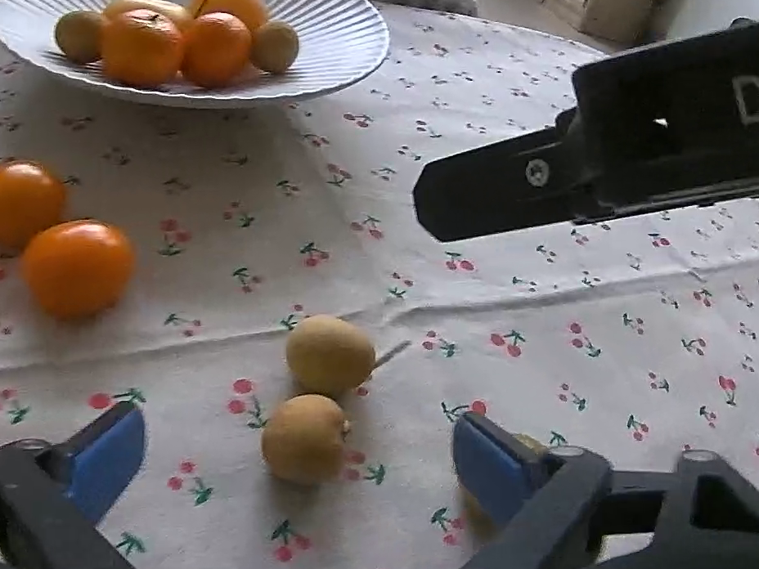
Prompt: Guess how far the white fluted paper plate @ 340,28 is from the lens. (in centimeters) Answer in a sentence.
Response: From the viewpoint of this photo, the white fluted paper plate @ 340,28 is 32.7 centimeters away.

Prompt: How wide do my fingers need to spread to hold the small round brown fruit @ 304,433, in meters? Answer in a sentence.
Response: A grasp on the small round brown fruit @ 304,433 requires a jaw opening of about 0.023 meters.

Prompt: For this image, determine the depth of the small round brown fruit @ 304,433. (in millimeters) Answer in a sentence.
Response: From the lens, the small round brown fruit @ 304,433 is about 165 millimeters away.

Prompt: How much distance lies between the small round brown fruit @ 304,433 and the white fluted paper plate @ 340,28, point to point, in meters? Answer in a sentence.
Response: The Euclidean distance from the small round brown fruit @ 304,433 to the white fluted paper plate @ 340,28 measures 0.247 meters.

